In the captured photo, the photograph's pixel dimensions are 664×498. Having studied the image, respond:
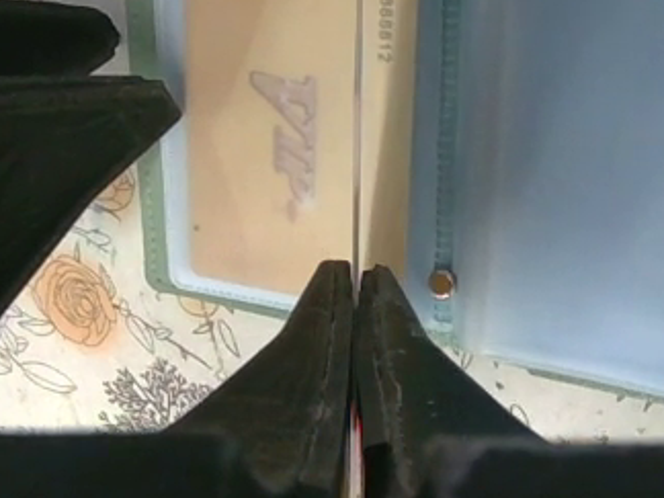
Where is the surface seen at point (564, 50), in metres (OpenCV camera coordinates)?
(0.044, -0.038, 0.164)

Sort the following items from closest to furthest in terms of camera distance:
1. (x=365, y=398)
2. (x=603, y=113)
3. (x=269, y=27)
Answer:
(x=365, y=398)
(x=603, y=113)
(x=269, y=27)

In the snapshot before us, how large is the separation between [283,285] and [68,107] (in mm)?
63

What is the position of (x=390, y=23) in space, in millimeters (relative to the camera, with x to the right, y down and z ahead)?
(12, -45, 173)

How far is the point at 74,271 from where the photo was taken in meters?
0.250

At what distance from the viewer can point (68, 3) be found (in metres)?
0.220

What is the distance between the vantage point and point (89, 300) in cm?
25.1

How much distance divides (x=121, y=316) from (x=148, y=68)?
7.1cm

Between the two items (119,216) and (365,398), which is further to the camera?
(119,216)

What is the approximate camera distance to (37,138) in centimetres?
17.5

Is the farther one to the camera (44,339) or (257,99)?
(44,339)

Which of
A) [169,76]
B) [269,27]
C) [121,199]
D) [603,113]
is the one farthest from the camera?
[121,199]

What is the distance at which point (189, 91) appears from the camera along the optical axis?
0.658 ft

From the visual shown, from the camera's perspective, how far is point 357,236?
192 mm

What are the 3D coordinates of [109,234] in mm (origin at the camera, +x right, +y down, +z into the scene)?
(-59, -4, 239)

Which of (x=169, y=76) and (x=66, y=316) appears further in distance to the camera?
(x=66, y=316)

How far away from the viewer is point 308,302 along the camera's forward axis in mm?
121

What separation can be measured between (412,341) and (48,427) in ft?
0.656

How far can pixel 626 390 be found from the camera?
18.5 cm

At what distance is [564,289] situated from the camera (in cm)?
18.0

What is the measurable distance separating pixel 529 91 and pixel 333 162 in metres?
0.045

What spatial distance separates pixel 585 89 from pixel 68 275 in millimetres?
154

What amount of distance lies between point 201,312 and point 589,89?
117mm
